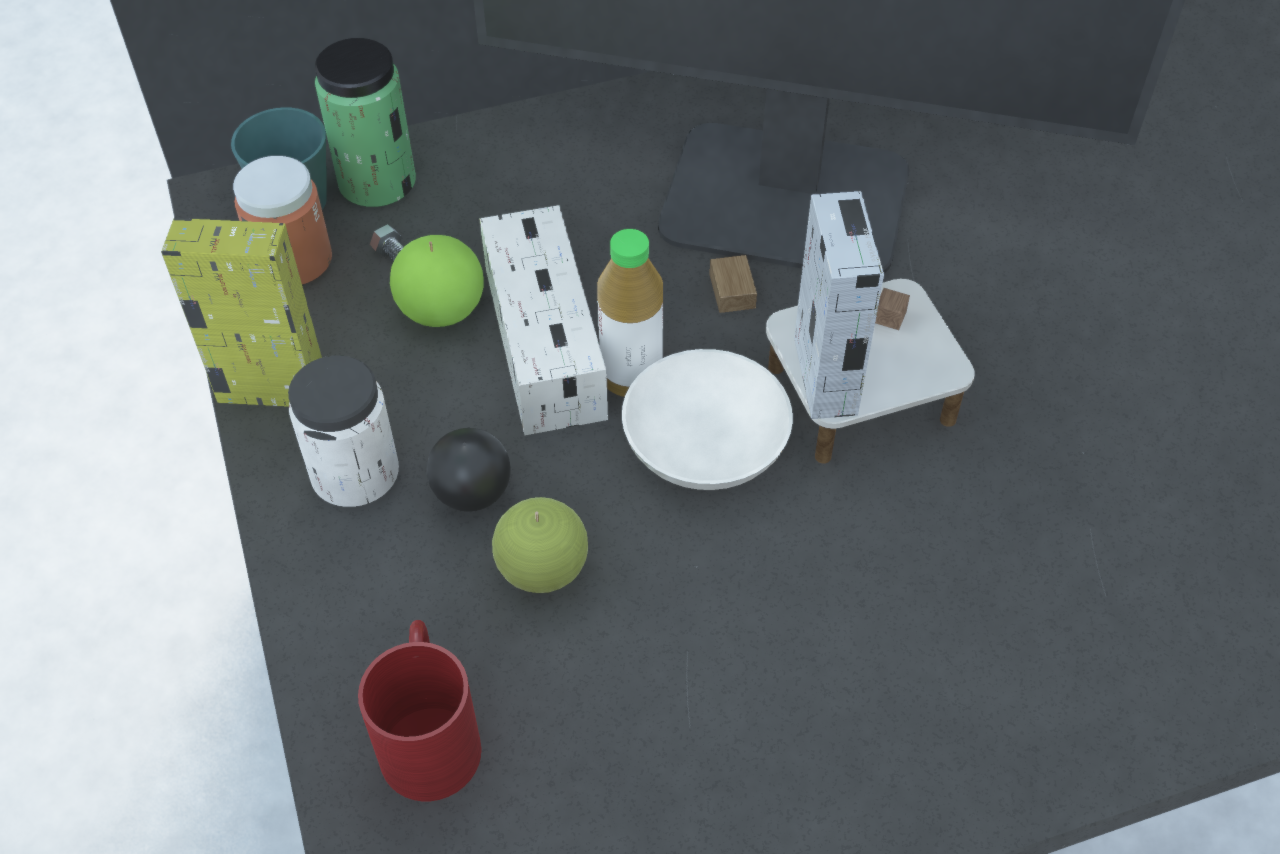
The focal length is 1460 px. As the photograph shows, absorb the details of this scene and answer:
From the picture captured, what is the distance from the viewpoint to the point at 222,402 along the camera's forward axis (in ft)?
4.104

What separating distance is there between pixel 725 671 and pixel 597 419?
25.6cm

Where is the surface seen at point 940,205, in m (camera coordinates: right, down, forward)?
(0.286, -0.211, 1.394)

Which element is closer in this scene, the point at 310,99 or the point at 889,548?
the point at 889,548

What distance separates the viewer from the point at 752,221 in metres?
1.368

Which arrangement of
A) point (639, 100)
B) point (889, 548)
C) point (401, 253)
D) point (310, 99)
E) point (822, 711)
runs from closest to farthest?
point (822, 711)
point (889, 548)
point (401, 253)
point (639, 100)
point (310, 99)

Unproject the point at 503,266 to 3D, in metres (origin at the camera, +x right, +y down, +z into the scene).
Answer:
(-0.117, -0.138, 1.255)

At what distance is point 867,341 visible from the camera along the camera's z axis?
1091 millimetres

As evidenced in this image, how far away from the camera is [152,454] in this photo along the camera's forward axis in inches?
88.83

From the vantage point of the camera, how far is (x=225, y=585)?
6.932ft

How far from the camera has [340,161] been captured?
135.4 cm

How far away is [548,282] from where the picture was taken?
4.079ft

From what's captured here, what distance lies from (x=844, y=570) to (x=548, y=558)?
0.775 feet

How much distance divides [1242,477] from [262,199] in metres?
0.853

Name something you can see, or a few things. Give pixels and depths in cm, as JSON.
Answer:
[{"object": "box", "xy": [242, 306], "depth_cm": 114.9}]

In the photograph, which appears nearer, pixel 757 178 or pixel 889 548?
pixel 889 548

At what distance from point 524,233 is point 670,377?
184 mm

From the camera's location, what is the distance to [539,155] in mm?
1439
